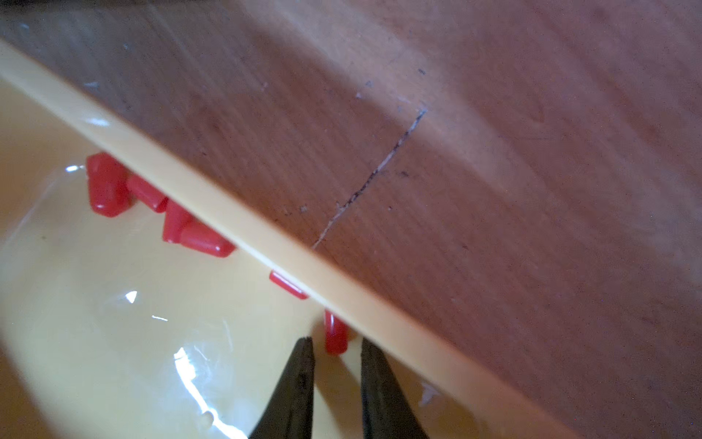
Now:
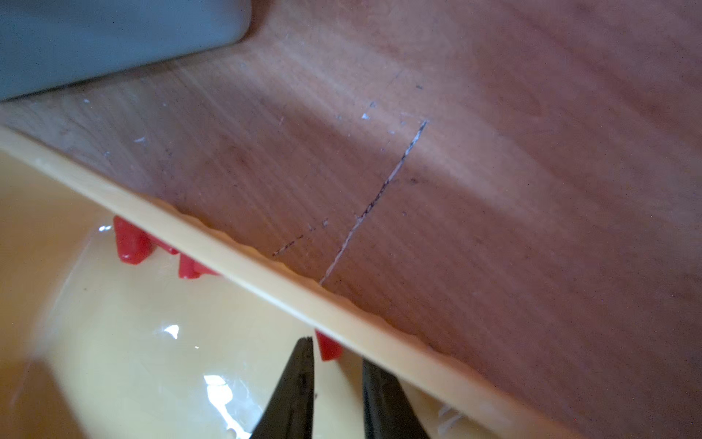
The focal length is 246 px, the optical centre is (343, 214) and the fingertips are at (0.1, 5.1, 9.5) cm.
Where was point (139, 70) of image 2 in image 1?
out of view
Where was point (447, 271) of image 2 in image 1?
[428, 274]
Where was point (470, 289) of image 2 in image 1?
[449, 295]
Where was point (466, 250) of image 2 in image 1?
[450, 254]
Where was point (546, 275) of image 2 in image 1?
[526, 288]
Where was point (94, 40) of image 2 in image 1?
out of view
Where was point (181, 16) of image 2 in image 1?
out of view
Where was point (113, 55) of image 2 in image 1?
out of view
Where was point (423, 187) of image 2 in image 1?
[413, 182]
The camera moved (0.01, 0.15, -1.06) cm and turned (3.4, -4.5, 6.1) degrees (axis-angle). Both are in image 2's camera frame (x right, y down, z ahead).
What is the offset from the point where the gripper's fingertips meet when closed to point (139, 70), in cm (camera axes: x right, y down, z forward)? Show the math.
In image 1: out of view, so can't triangulate
Estimated depth ≈ 14.7 cm
Right of the camera ≈ -12.3 cm
Down from the camera ≈ -8.1 cm
From the fingertips = (right, down, depth) − fingertips = (-12.3, -8.1, 14.7) − (0.1, 5.1, 9.5) = (-12.4, -13.2, 5.2) cm
Is that point where the fingertips would close? no
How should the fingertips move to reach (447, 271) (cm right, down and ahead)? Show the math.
In image 1: (428, 274)
Lens distortion: small
With the camera's turn undone = (428, 274) rotated by (-3.4, 4.5, -6.1) degrees = (459, 281)
Shift in x = 459 − 447 = 12 px
Pixels from centre = 459 − 343 = 116 px
Depth = (focal length × move right − pixels from centre × move ahead) ÷ shift = (246 × 0.01 − 116 × (-1.06)) ÷ 12 = (2.46 − (-122.96)) ÷ 12 = 125.42 ÷ 12 = 10.5 cm
Right of the camera ≈ 4.4 cm
Down from the camera ≈ 2.2 cm
From the fingertips = (right, down, depth) − fingertips = (4.4, 2.2, 10.5) − (0.1, 5.1, 9.5) = (4.3, -2.9, 1.0) cm
Is that point where the fingertips would close? no
